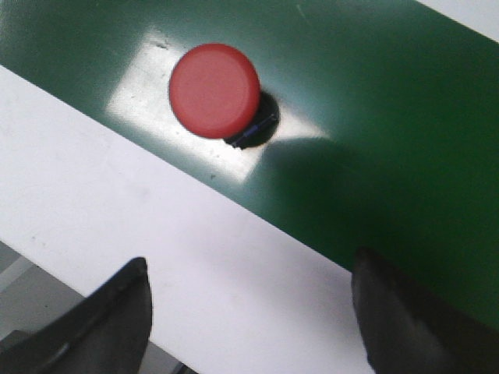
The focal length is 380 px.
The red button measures 1.0 inches across.
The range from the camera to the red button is 4.2 inches.
